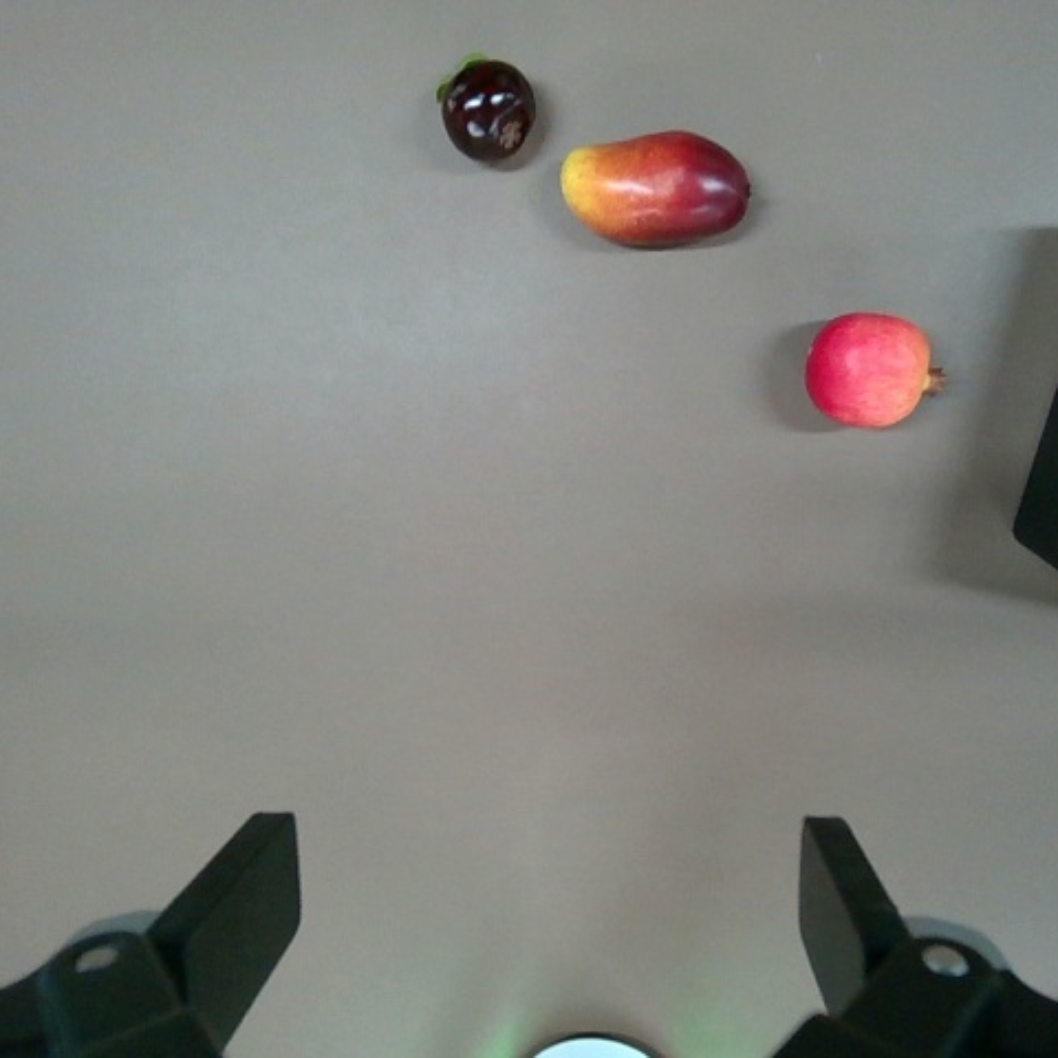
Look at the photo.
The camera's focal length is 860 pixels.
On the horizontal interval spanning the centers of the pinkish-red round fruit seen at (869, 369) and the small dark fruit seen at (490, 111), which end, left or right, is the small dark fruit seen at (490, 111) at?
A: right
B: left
B
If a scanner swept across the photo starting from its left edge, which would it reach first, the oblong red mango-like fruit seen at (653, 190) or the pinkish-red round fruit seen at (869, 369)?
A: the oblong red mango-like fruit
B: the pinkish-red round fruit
A
